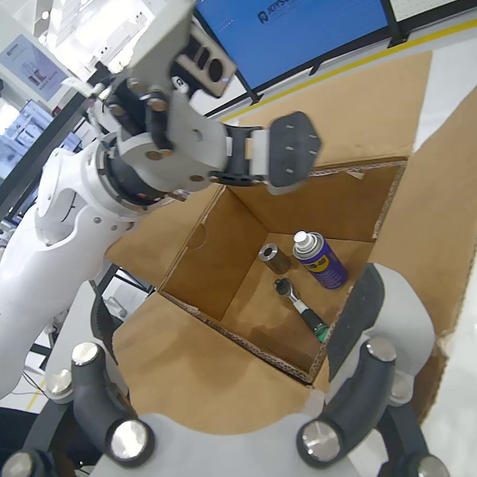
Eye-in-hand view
Q: 4 inches wide hole, the spray can pass or not
Return a boolean.
A: True
Q: Can you estimate how far the metal cylinder seen at (272, 254) is from the box seen at (215, 354)?
A: Approximately 8.8 inches
